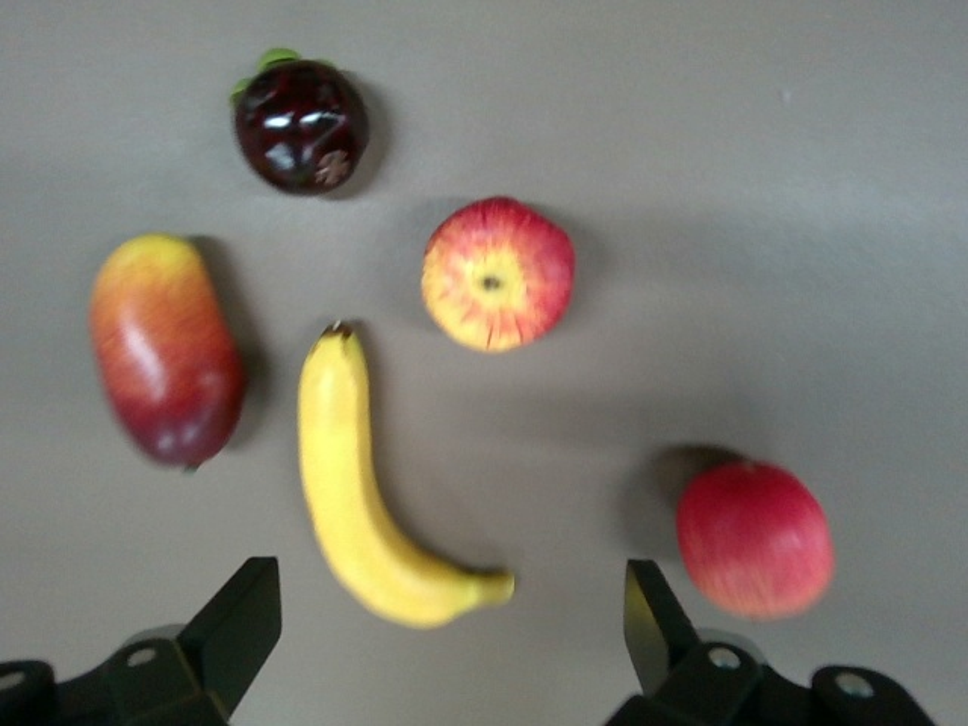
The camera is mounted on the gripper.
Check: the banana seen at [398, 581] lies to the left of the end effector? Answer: yes
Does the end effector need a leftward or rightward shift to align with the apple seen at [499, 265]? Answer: right
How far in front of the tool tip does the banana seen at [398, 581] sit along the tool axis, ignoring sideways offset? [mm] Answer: 162 millimetres
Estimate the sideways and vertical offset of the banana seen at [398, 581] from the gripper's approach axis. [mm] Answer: 41 millimetres left, 73 millimetres down
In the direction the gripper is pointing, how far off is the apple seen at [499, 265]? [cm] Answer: 9.9 centimetres
